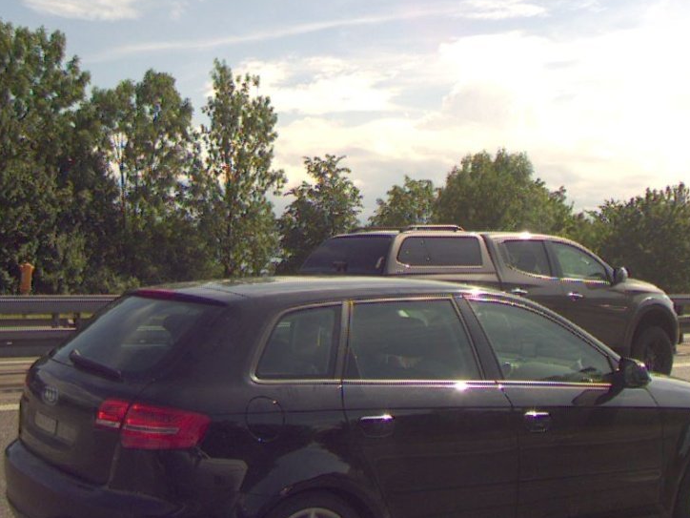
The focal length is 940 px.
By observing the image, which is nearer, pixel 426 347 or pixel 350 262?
pixel 426 347

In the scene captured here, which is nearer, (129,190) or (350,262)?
(350,262)

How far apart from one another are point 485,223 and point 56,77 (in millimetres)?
24382

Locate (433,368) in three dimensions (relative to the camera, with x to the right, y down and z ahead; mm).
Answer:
(356, 442, 4039)

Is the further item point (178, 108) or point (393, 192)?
point (393, 192)

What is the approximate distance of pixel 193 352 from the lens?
3717 millimetres

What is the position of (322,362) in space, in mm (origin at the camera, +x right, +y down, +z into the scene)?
(-125, 502, 4724)

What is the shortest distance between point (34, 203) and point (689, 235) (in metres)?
40.1

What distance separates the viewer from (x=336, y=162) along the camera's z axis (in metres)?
58.3

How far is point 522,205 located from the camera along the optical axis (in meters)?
51.9

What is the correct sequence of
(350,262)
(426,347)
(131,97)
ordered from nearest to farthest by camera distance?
(426,347) → (350,262) → (131,97)

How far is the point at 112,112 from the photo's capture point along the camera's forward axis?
141 feet

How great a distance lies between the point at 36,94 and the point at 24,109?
348 centimetres

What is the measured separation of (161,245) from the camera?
41.1 meters

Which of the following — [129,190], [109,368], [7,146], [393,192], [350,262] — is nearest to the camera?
[109,368]

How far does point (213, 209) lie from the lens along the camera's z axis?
4723 centimetres

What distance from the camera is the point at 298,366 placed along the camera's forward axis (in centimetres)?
480

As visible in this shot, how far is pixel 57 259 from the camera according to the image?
114 feet

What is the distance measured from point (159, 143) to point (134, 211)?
3.76m

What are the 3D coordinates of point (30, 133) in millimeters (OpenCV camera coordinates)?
(-13100, -5024, 37670)

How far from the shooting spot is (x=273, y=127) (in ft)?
141

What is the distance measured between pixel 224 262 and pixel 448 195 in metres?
14.8

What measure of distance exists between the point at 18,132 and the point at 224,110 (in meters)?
10.7
